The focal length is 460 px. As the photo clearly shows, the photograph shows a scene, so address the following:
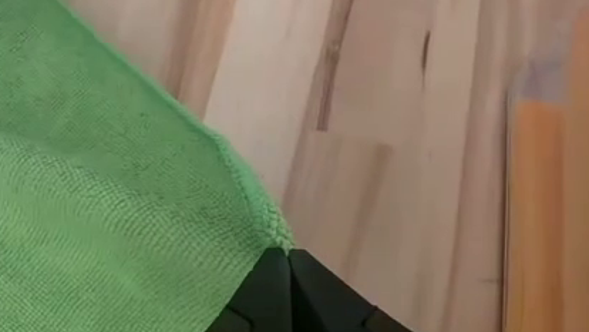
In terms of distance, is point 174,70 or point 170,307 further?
point 174,70

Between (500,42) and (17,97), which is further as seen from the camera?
(500,42)

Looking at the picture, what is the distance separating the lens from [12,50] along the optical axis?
0.202m

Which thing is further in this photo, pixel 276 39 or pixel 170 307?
pixel 276 39

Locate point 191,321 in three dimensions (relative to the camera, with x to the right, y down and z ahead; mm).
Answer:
(-40, 59, 171)

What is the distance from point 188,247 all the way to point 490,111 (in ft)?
0.484

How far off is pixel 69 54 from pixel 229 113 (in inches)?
3.07

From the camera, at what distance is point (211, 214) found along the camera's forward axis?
0.183 meters

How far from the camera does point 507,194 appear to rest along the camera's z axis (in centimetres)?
20.5

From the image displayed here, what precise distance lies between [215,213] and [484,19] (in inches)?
6.35

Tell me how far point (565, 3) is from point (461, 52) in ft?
0.200

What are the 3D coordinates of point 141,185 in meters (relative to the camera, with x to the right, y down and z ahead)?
(-0.064, 0.008, 0.186)

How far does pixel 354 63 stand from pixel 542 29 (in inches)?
3.69

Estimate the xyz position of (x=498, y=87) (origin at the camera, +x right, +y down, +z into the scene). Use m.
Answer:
(0.093, -0.036, 0.223)

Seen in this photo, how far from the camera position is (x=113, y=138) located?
0.191 meters

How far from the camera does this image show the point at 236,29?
0.223 meters

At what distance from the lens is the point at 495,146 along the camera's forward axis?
21.3cm

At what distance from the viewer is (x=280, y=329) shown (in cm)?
6.7

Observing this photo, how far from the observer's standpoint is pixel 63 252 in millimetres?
175

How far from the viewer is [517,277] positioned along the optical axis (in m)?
0.187

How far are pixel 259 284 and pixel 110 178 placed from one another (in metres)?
0.125
